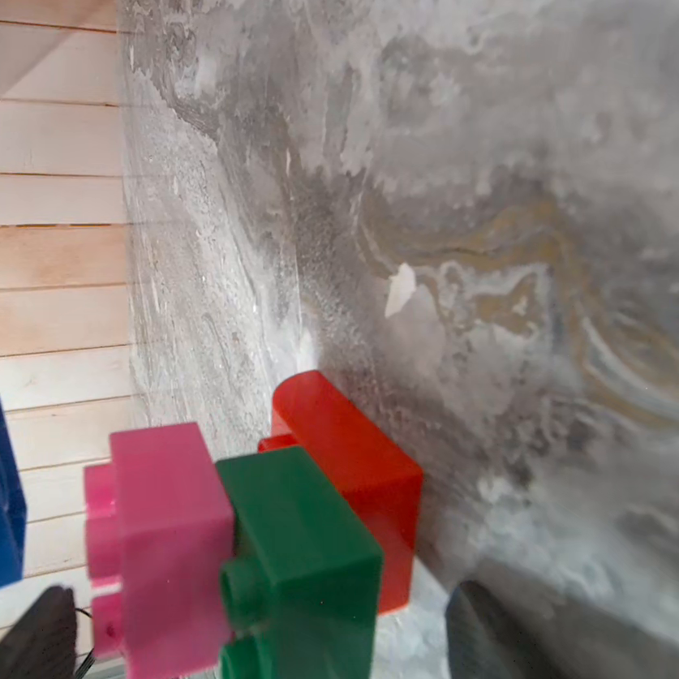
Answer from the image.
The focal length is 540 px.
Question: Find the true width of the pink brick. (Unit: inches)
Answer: roughly 0.9 inches

